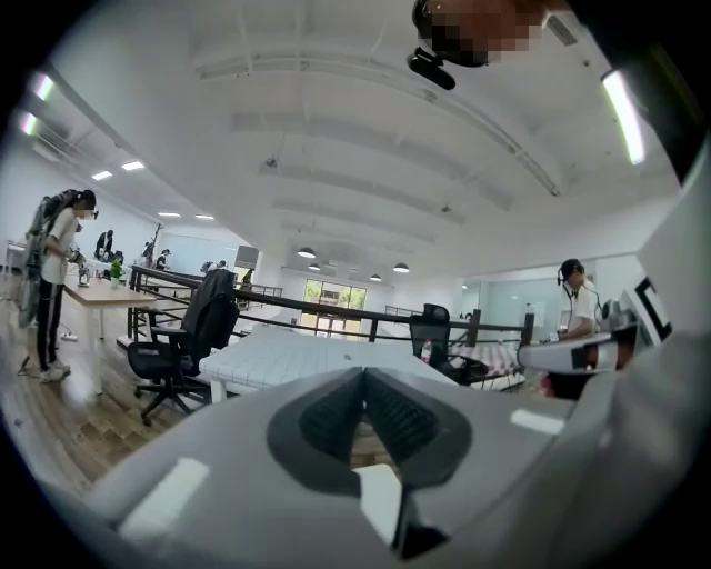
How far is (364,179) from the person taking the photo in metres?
3.129

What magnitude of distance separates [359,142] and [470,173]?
2.007m

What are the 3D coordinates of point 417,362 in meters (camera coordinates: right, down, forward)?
(0.380, 0.528, 1.022)

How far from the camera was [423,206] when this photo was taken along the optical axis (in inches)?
142.14

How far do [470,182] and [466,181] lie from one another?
0.366 feet

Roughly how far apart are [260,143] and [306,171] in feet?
3.430

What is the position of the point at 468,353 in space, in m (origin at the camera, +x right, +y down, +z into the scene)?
(1.052, 0.686, 1.396)

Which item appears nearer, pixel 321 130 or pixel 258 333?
pixel 258 333

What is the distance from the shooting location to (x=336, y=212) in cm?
430.2

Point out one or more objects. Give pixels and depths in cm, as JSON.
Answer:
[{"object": "table", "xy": [282, 359], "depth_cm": 75.5}]

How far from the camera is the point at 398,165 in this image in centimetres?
259.8

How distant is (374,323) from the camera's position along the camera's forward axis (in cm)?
156.2

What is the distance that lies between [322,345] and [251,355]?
51.0 cm

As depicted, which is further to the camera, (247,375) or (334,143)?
(334,143)

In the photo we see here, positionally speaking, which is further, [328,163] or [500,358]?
[328,163]

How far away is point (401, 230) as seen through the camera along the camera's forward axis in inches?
184.44

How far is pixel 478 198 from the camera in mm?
2865

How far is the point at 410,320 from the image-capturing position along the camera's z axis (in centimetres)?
146.6
